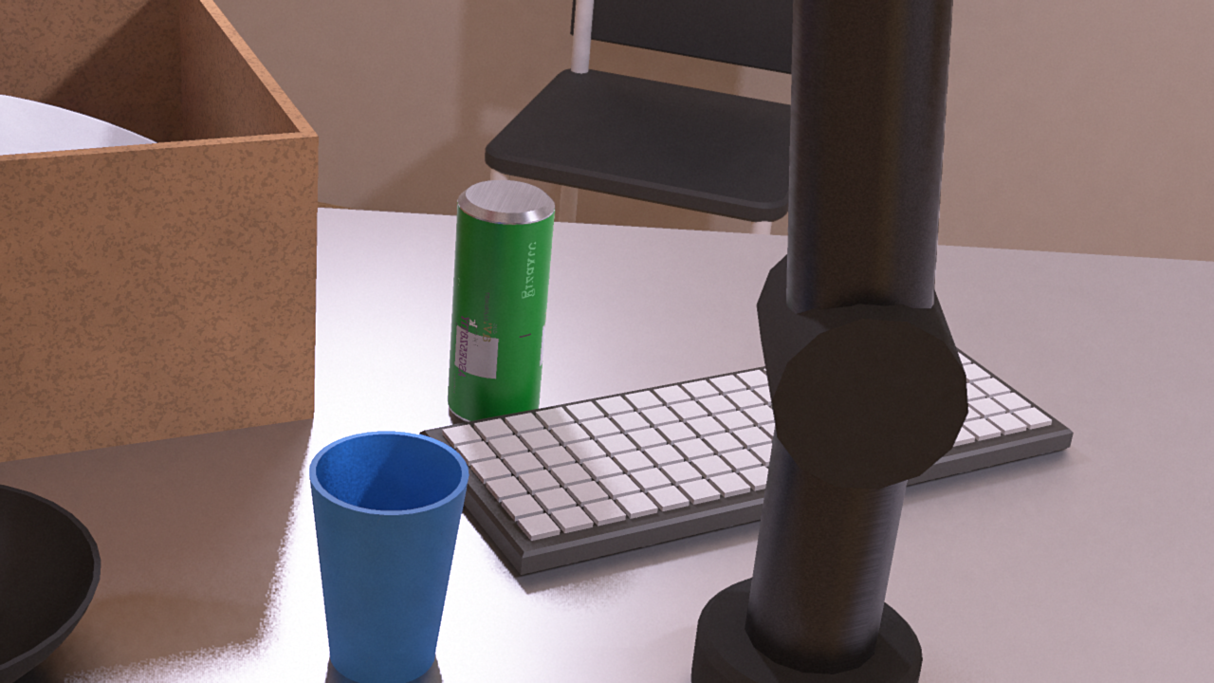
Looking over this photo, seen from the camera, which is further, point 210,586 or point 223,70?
point 223,70

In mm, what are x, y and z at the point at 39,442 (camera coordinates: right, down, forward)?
(-300, 53, 971)

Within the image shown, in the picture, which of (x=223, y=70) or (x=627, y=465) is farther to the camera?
(x=223, y=70)

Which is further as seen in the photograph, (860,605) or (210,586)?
(210,586)

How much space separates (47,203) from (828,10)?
0.434 metres

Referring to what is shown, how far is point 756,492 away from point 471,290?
7.45 inches

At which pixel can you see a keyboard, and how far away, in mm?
[675,462], 996 mm

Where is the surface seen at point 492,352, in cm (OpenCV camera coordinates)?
(-6.3, 0.6, 101.4)

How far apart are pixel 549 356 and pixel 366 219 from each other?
225 millimetres

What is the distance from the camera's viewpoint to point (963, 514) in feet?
3.291

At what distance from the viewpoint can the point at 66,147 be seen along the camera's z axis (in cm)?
107.8

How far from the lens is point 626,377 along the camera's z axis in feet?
3.640

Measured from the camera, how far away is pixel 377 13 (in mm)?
3304

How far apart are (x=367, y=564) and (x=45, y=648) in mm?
139

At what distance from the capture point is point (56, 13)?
1165 mm

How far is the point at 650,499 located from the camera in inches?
37.92

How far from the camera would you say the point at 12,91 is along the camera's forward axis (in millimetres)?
1176

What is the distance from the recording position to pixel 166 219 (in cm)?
94.3
